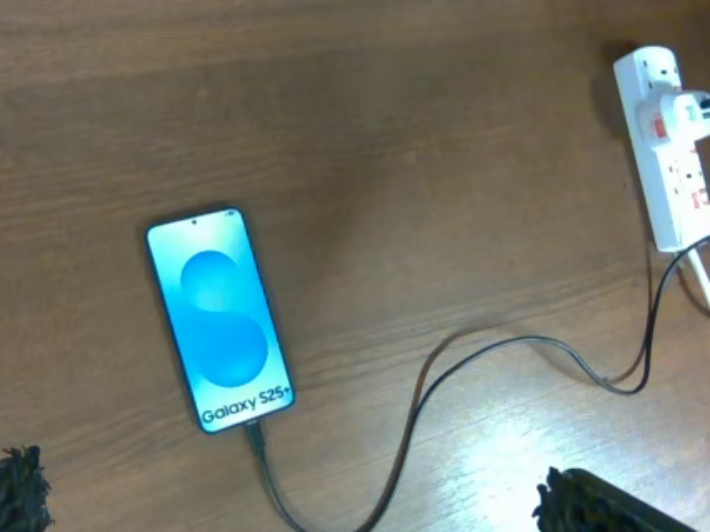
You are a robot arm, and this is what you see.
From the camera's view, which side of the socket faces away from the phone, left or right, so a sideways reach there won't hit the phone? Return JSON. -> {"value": "right"}
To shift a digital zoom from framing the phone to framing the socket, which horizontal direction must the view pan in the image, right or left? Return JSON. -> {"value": "right"}
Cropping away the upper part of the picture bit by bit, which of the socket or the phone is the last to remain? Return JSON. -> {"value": "the phone"}
